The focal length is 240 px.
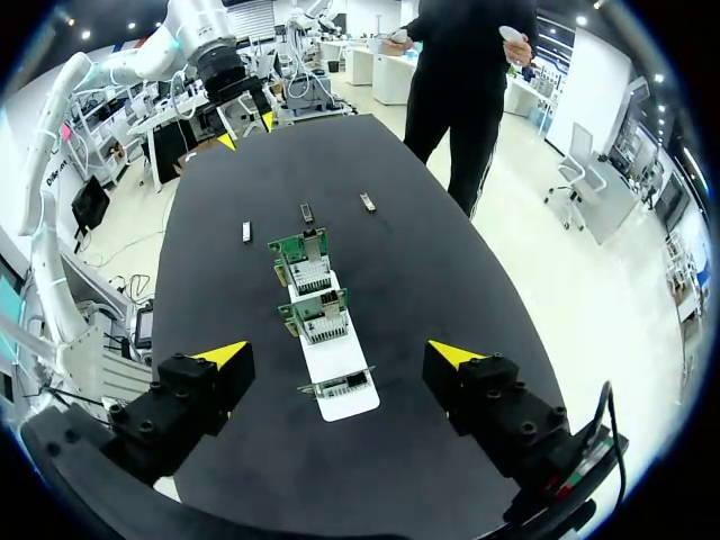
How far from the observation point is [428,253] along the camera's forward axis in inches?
16.06

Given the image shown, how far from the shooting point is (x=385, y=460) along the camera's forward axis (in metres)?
0.233

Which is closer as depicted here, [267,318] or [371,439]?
[371,439]

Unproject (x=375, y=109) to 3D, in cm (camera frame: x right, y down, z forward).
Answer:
(36.3, -192.9, 254.8)

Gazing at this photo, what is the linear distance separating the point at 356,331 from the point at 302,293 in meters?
0.097

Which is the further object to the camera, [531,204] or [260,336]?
[531,204]

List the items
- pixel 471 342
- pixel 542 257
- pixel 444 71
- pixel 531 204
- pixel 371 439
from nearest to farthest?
pixel 371 439
pixel 471 342
pixel 444 71
pixel 542 257
pixel 531 204

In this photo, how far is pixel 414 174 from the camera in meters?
0.530

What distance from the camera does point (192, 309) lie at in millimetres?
358

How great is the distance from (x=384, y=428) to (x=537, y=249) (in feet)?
5.694

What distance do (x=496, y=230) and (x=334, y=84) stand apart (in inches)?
139.99

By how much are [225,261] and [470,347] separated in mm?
451

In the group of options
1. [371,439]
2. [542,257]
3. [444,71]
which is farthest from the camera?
[542,257]

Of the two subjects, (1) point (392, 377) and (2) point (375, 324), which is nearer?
(1) point (392, 377)

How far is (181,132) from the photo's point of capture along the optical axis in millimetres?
1629

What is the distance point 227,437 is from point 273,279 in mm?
274

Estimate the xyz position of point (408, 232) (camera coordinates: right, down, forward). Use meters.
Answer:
(0.117, -0.056, 0.435)

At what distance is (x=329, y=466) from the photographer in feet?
0.756

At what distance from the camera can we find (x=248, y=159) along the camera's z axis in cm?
59.8

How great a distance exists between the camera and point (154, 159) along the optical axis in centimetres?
161.1

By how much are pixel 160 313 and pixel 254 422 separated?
280 mm

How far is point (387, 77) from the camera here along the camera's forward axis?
227.8 cm

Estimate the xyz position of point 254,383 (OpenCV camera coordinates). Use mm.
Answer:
(-133, 176, 296)
